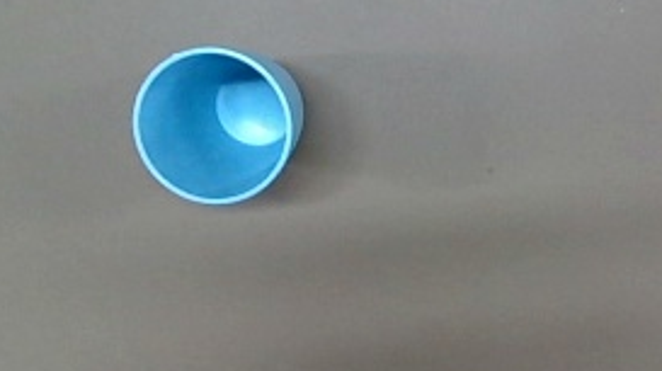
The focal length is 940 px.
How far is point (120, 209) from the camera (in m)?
0.591
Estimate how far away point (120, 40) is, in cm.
56.6
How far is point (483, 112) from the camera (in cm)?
57.8
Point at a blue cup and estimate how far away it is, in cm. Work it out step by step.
Pixel: (217, 112)
Opposite edges: (218, 47), (218, 202)
Apparent size = 202 − 47 = 155 px
Actual size ≈ 8.6 cm
Depth = focal length × actual size ÷ apparent size = 940 × 8.6 ÷ 155 = 52.2 cm
